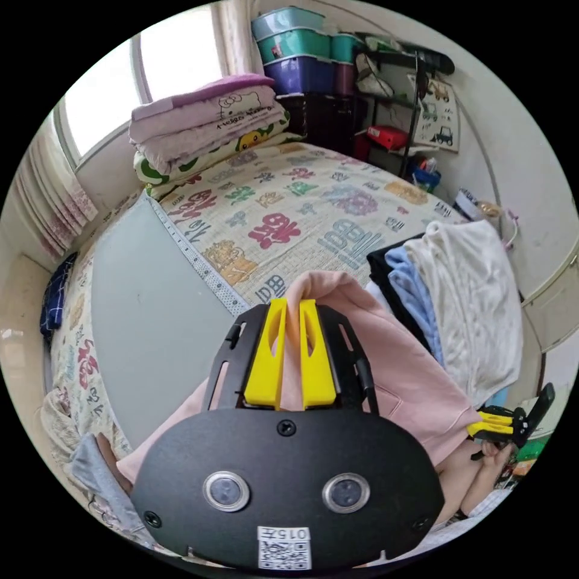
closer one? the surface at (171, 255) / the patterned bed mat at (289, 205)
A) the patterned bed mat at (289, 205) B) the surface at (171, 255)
B
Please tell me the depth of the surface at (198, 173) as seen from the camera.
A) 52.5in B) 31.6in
B
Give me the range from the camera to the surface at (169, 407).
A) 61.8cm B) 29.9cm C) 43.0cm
B
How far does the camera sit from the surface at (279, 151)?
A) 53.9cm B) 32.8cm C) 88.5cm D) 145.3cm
C
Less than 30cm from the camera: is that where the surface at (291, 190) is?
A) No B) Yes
A
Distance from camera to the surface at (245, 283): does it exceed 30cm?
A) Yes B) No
A
